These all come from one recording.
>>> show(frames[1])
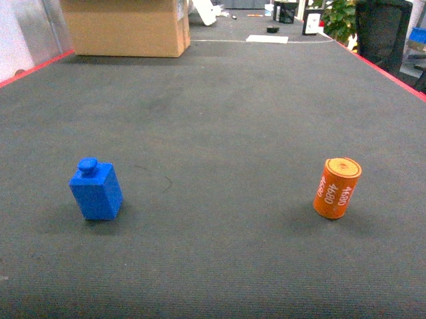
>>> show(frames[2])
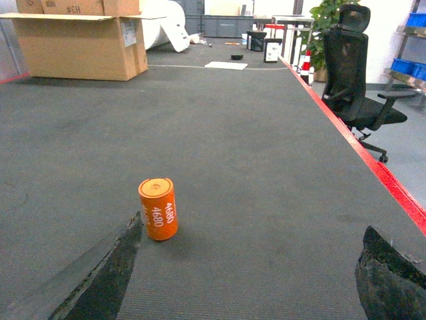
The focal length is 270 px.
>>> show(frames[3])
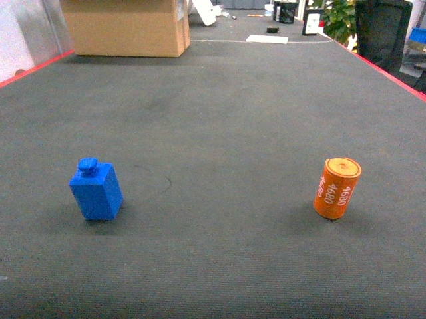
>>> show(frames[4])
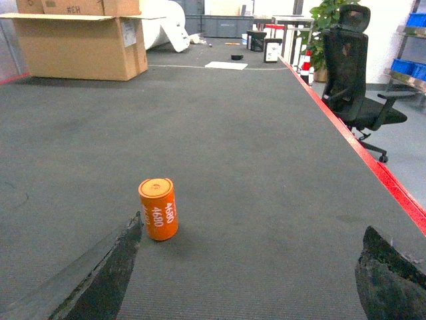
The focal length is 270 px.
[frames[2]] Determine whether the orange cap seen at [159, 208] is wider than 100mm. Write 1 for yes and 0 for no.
0
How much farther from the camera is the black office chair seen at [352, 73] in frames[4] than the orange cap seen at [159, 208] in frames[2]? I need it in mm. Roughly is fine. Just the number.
1447
